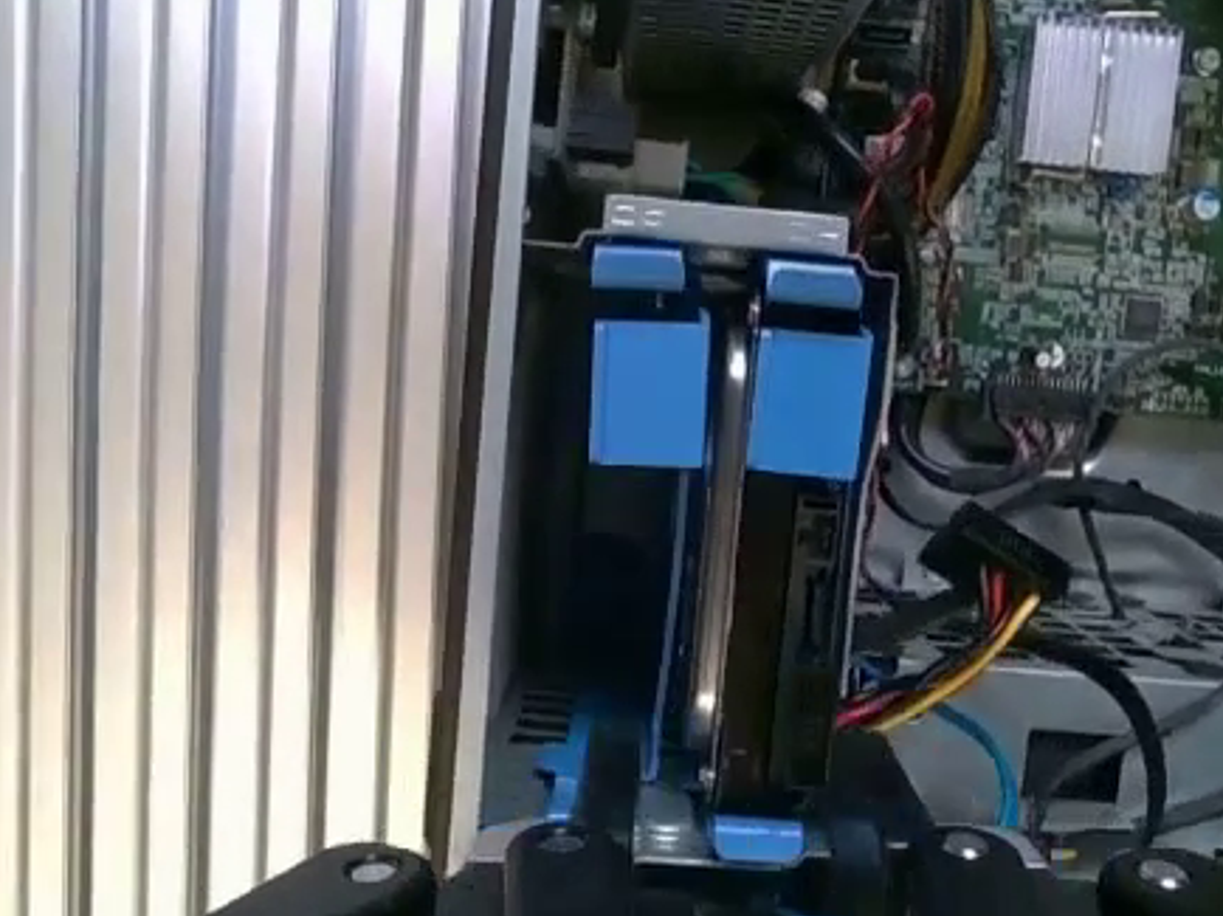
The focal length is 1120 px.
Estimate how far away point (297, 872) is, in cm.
10.8
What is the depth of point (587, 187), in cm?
22.6
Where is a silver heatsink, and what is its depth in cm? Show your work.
Location: (1103, 77)
Endpoints: (1023, 88), (1175, 101)
Span in the image = sqrt((1175 - 1023)^2 + (101 - 88)^2) = 153 px
Physical span ≈ 4.6 cm
Distance = focal length * physical span / span in the image = 1120 * 4.6 / 153 = 33.7 cm
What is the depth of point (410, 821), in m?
0.378
